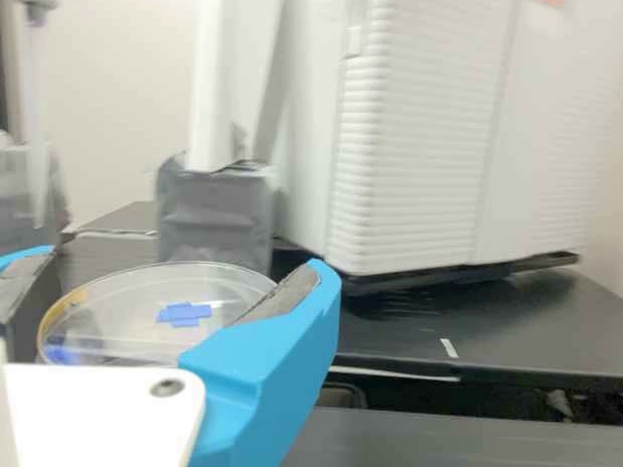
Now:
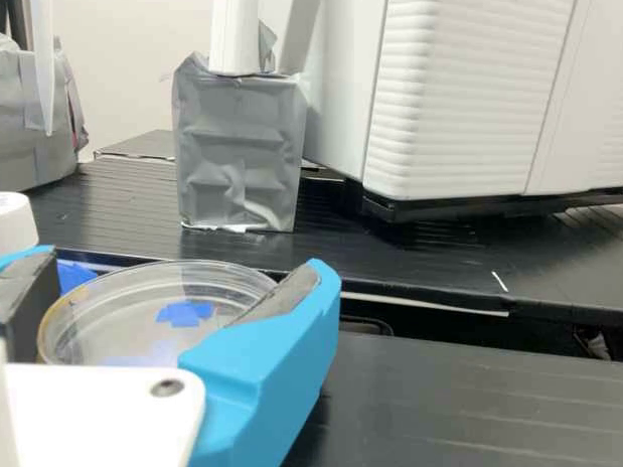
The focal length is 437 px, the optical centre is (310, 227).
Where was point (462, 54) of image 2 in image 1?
[404, 152]
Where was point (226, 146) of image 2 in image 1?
[203, 231]
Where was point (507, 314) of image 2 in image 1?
[458, 379]
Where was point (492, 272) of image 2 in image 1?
[445, 339]
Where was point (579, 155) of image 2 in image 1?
[516, 227]
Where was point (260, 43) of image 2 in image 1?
[232, 140]
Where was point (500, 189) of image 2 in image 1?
[449, 261]
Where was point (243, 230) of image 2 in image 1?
[218, 307]
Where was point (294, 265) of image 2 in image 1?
hidden
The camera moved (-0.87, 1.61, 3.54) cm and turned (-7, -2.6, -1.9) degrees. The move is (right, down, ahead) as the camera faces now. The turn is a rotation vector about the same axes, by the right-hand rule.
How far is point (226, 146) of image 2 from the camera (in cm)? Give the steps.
Same point in image 1: (203, 231)
Lens distortion: small
With the camera's turn undone = (203, 231) rotated by (7, 2.6, 1.9) degrees = (224, 174)
Disparity in y = 174 - 146 = 28 px
Pixels from centre = 174 - 227 = -53 px
Depth = (focal length * move down - pixels from centre * move ahead) / disparity = (437 * 1.61 - (-53) * 3.54) / 28 = (703.57 - (-187.62)) / 28 = 891.19 / 28 = 31.8 cm
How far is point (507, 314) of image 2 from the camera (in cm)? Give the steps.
Same point in image 1: (458, 379)
Lens distortion: small
With the camera's turn undone = (458, 379) rotated by (7, 2.6, 1.9) degrees = (471, 328)
Disparity in x = 471 - 507 = -36 px
Pixels from centre = 471 - 310 = 161 px
Depth = (focal length * move right - pixels from centre * move ahead) / disparity = (437 * (-0.87) - 161 * 3.54) / (-36) = (-380.19 - 569.94) / (-36) = -950.13 / (-36) = 26.4 cm
